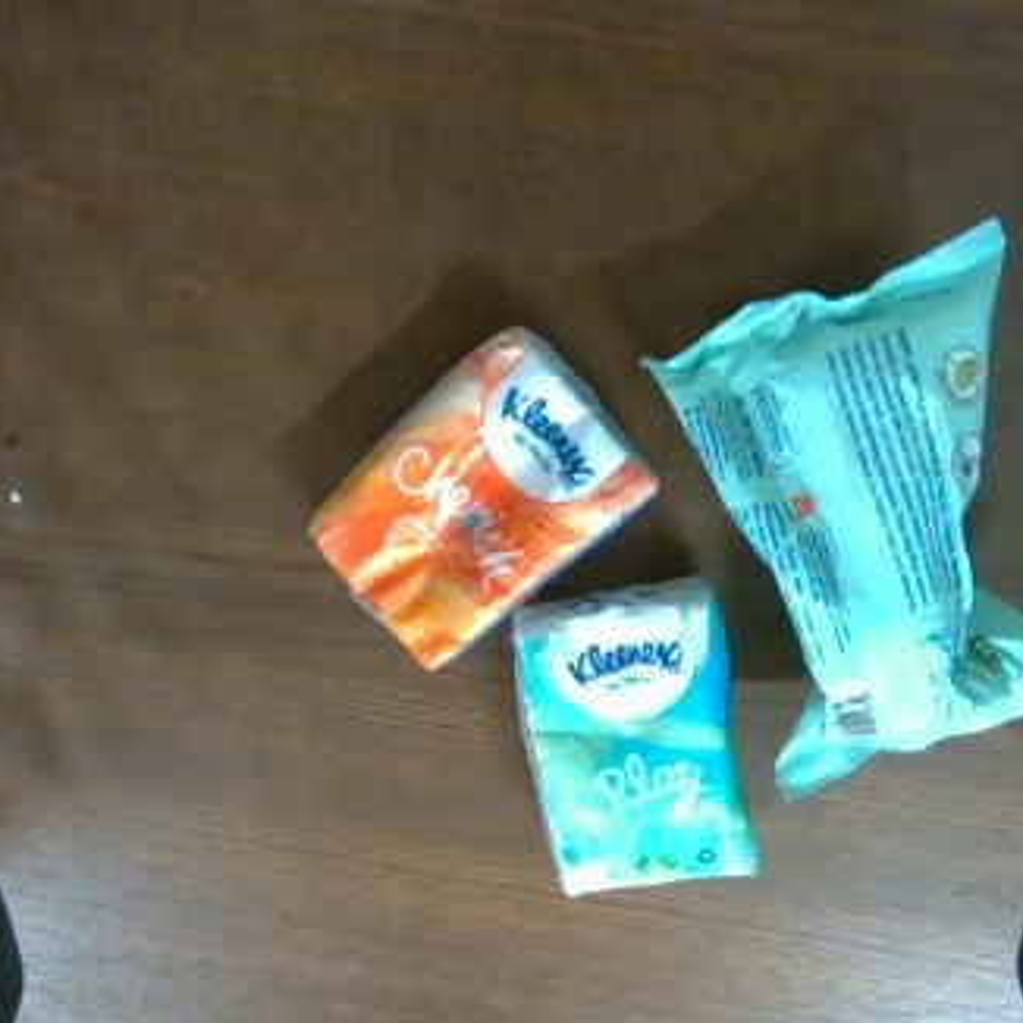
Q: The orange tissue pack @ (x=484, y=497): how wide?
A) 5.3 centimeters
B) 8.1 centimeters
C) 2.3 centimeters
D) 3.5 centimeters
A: A)
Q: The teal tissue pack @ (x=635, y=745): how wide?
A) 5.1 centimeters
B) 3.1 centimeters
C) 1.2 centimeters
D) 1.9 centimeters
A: A)
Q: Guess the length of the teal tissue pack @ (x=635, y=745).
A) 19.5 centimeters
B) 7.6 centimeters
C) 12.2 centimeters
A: B)
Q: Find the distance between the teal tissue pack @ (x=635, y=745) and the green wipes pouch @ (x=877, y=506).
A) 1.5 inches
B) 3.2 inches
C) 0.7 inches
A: B)
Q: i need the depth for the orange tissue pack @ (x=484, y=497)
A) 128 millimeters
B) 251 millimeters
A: B)
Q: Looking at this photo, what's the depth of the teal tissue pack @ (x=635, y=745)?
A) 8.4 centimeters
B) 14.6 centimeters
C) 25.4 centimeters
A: C)
